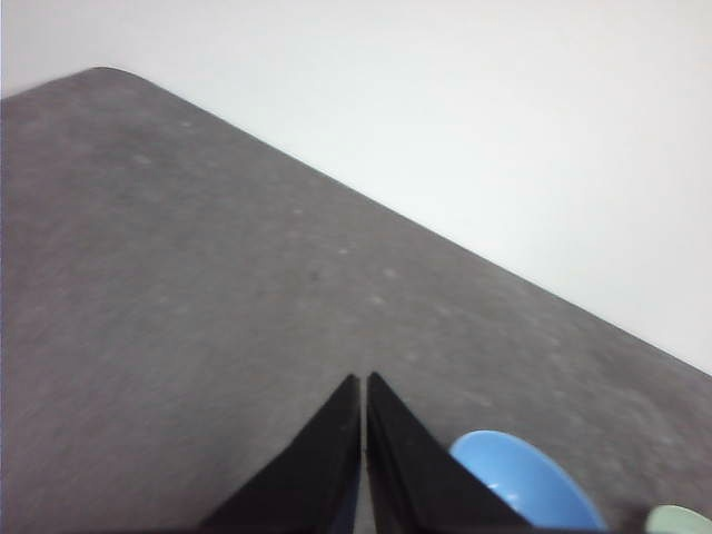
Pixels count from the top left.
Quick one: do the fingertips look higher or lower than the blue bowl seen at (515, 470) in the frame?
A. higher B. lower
A
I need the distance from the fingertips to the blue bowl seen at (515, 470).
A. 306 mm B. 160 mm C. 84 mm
A
